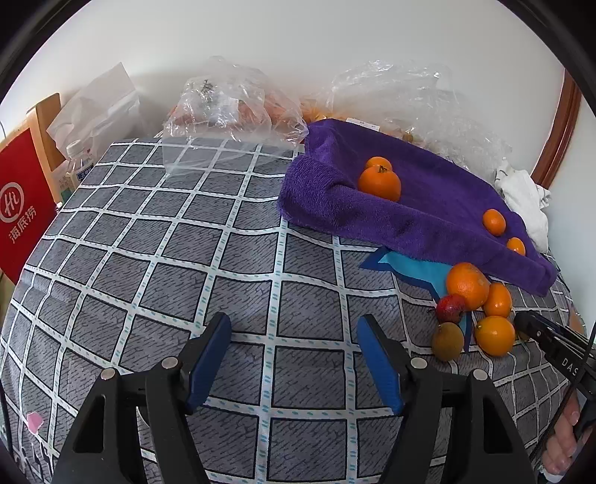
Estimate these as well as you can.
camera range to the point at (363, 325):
10.2 centimetres
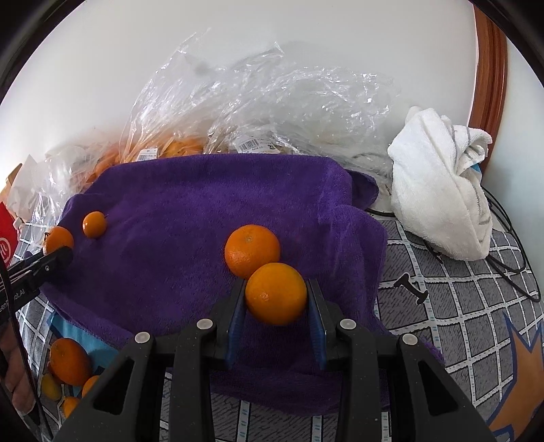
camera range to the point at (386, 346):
6.5 centimetres
